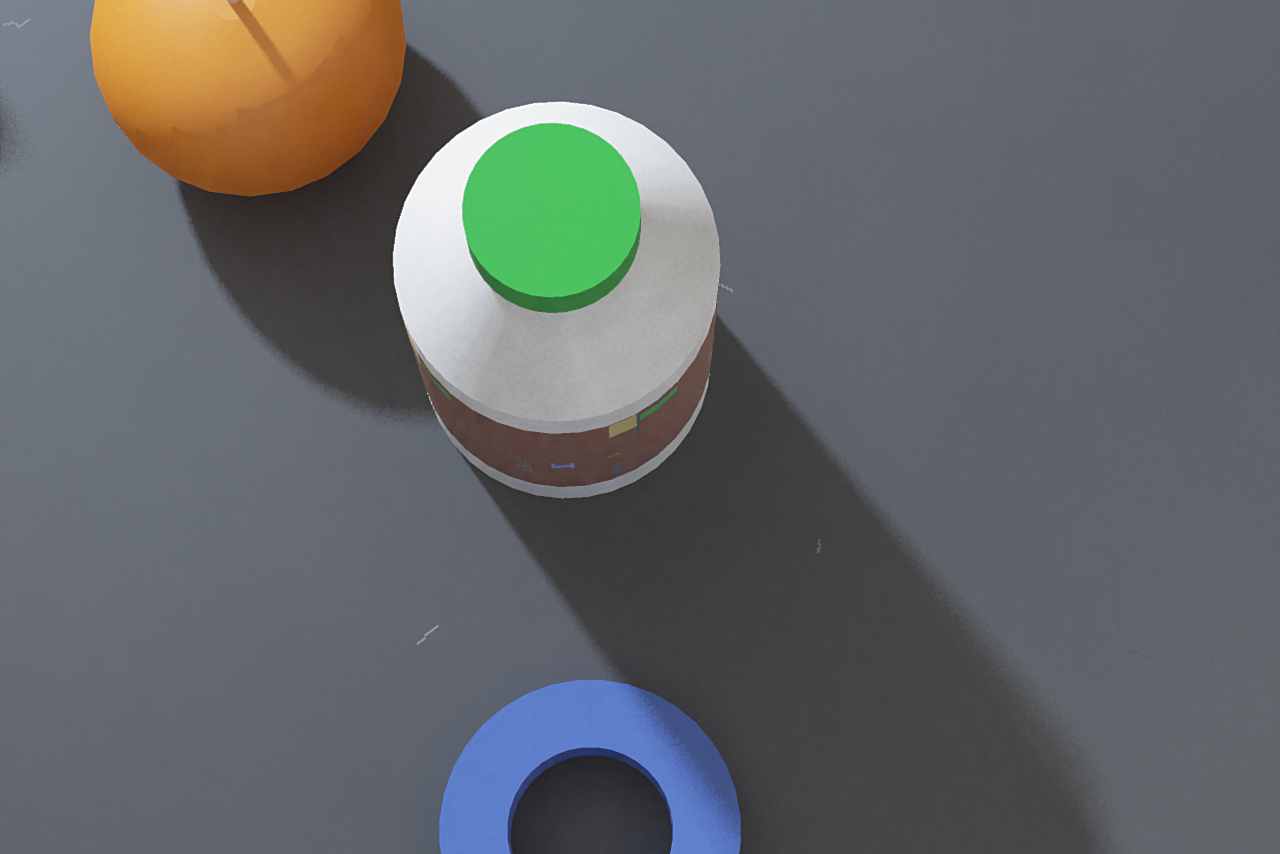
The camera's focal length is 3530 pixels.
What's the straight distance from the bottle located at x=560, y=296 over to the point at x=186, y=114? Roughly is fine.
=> 0.12 m
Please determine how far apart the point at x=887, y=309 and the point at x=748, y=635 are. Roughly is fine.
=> 0.07 m
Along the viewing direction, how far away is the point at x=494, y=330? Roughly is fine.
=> 0.61 m
